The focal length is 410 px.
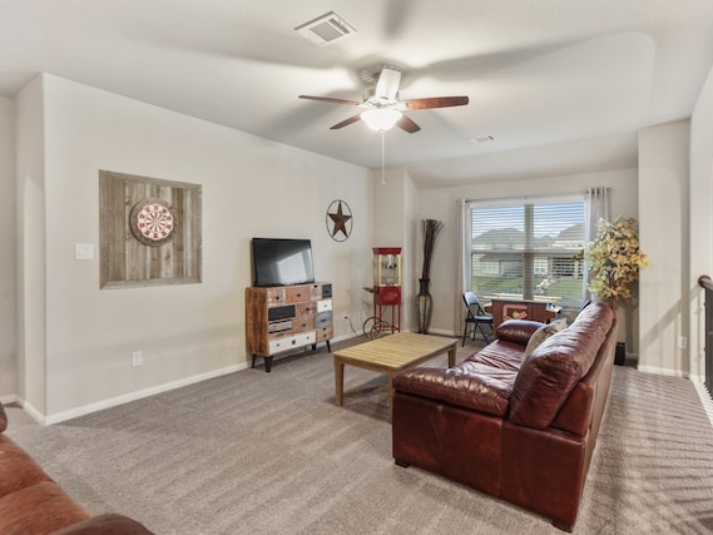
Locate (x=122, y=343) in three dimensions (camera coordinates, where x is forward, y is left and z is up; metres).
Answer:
(3.51, 2.02, -0.66)

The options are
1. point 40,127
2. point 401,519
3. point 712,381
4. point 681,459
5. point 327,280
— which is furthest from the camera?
point 327,280

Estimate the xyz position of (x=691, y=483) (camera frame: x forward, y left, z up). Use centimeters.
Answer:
(229, -184, -118)

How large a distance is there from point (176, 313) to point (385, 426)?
2.24 metres

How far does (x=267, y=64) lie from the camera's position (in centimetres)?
290

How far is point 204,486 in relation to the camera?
225 centimetres

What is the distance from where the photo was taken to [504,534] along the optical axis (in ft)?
6.13

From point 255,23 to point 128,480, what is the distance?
2.72 metres

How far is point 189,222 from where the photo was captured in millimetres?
3988

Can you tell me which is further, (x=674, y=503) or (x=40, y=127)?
(x=40, y=127)

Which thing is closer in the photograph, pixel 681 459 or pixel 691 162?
pixel 681 459

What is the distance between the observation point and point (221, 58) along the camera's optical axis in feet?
9.18

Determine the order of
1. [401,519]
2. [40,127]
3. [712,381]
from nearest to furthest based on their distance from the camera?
[401,519], [40,127], [712,381]

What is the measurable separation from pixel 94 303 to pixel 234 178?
73.2 inches

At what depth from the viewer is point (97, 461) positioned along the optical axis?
250 centimetres

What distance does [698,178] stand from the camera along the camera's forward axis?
3815 mm

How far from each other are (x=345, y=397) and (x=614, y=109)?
358 cm

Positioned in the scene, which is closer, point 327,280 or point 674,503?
point 674,503

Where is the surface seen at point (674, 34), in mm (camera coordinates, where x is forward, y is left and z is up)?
(2508, -1914, 1403)

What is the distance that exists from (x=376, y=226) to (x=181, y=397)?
3.91m

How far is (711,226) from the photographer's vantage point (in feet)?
12.7

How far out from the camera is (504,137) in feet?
15.4

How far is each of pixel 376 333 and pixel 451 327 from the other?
49.6 inches
